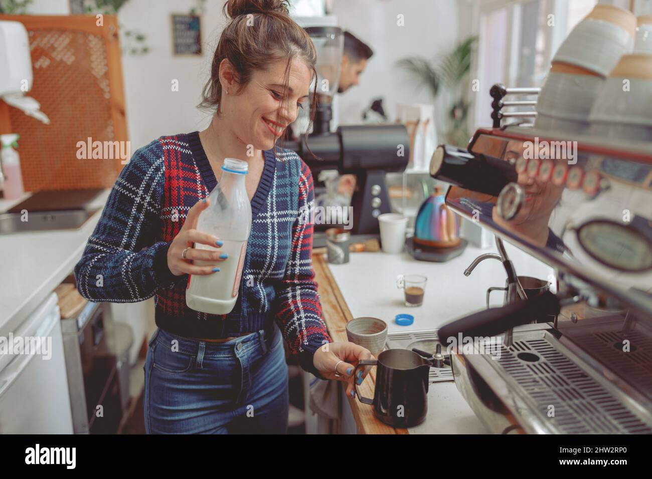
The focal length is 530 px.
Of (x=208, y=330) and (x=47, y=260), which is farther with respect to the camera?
(x=47, y=260)

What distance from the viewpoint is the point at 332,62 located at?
6.82 ft

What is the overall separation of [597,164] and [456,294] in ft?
3.23

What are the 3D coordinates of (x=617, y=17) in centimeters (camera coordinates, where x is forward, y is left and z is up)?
(73, -40, 30)

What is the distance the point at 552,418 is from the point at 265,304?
0.66 metres

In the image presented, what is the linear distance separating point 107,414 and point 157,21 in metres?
2.42

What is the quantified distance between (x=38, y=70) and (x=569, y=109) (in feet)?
8.84

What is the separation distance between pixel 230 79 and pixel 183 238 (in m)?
0.37

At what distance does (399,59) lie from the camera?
5348 mm

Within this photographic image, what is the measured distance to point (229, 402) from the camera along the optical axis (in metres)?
1.23

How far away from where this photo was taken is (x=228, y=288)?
3.14ft

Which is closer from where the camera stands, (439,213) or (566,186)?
(566,186)

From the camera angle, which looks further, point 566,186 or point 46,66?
point 46,66

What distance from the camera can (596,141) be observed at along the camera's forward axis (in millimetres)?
638

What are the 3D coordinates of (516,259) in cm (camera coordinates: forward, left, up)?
(189, -68, -7)

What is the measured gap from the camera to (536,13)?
4551 millimetres

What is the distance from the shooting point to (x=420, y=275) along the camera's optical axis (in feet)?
5.25

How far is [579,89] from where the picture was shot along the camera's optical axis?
72cm

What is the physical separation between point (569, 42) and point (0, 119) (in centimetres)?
265

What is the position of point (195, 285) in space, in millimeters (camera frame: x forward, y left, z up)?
(965, 235, -83)

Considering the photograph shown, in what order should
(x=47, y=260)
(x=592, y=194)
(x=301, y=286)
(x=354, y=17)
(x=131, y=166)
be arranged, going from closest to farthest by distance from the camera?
(x=592, y=194), (x=131, y=166), (x=301, y=286), (x=47, y=260), (x=354, y=17)

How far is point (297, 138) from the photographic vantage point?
78.0 inches

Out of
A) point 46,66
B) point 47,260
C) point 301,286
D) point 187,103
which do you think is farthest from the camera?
point 187,103
